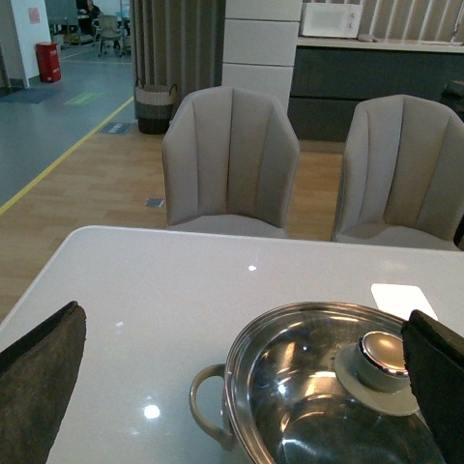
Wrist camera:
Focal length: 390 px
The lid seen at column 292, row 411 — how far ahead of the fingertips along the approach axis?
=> 7.0 in
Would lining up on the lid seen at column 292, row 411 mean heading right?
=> yes
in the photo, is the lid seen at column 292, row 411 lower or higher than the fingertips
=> lower
